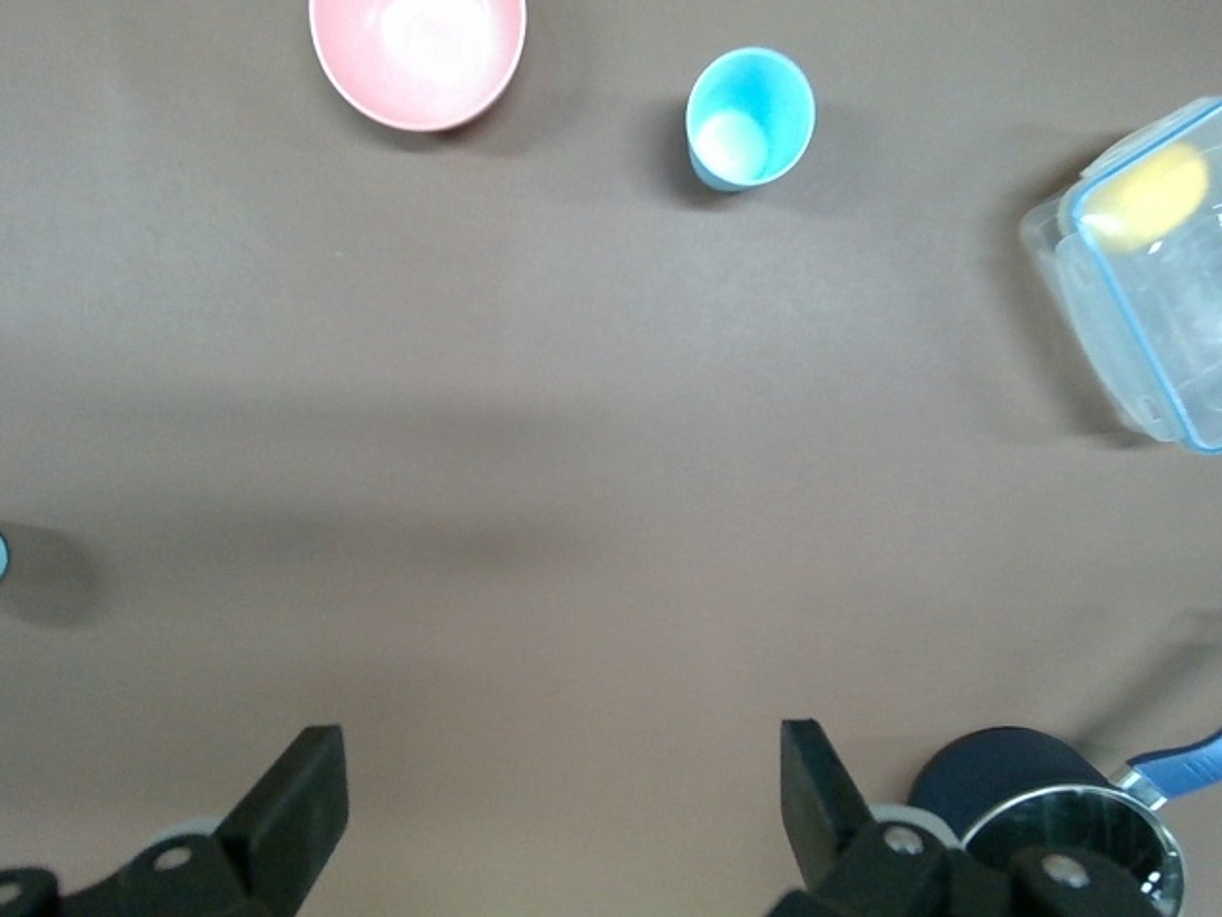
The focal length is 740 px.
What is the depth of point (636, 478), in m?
0.55
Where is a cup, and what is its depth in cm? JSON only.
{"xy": [753, 100], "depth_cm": 47.1}
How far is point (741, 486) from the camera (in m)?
0.55
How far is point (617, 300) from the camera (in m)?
0.53
